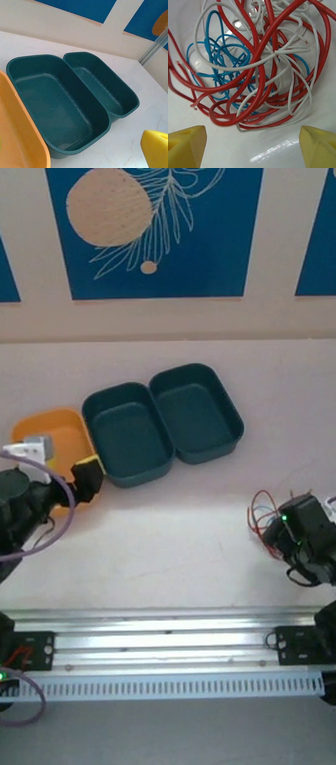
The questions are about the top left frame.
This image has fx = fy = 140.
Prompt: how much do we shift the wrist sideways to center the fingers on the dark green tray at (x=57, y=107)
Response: Left 3.0 cm.

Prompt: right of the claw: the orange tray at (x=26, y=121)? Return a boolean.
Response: False

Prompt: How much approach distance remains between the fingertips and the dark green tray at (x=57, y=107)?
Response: Approx. 22.2 cm.

